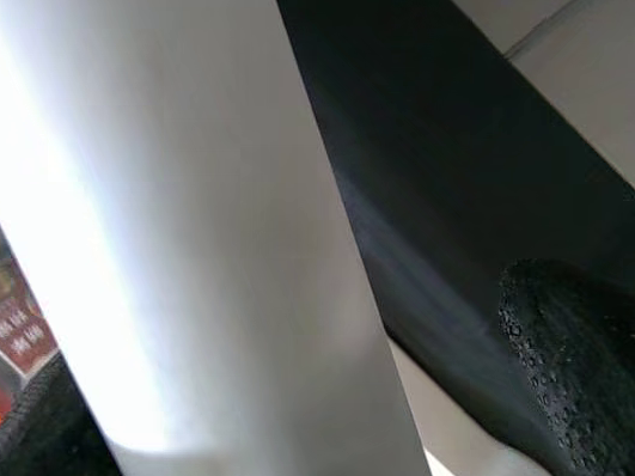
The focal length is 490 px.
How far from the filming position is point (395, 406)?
0.070 meters

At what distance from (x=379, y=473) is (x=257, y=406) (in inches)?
0.81

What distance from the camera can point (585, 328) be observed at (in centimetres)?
7.1

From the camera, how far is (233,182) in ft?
0.187

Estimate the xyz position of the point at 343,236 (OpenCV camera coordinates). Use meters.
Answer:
(0.004, 0.000, 0.068)

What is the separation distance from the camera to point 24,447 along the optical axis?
5.8 cm

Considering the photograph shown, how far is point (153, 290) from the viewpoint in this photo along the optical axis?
56mm

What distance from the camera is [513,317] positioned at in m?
0.087

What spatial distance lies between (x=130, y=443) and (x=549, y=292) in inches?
2.65

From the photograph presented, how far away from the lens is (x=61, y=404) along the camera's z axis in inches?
2.44

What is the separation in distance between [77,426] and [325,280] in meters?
0.036

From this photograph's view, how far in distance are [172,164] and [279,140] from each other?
0.044ft

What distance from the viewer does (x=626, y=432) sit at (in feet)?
0.202

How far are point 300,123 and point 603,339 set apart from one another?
52 millimetres

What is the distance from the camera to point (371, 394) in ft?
0.215

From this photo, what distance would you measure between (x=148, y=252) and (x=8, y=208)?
0.019 meters

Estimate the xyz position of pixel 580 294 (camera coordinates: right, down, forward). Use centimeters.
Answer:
(4.2, 0.9, 7.7)

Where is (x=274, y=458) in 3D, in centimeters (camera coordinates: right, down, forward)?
(-0.5, 2.8, 6.0)
